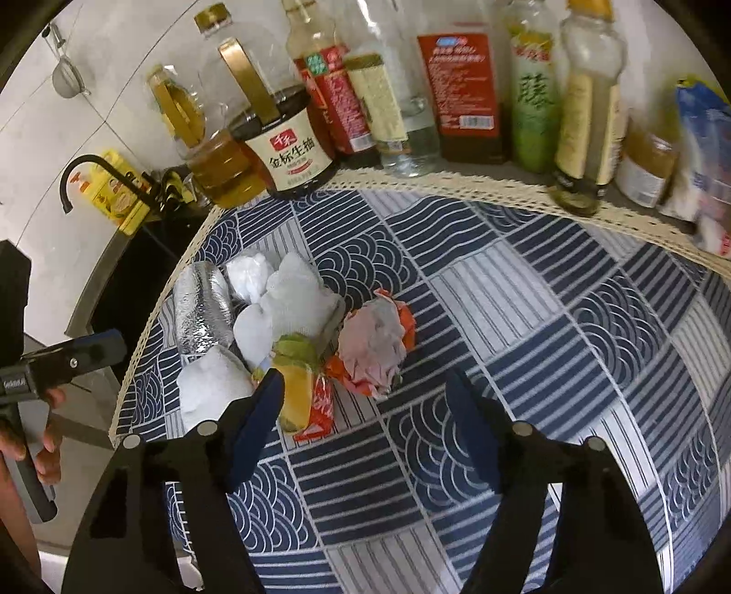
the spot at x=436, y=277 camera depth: 20.6 cm.
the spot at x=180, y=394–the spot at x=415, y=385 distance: 16.5 cm.
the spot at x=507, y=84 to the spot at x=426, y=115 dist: 8.4 cm.
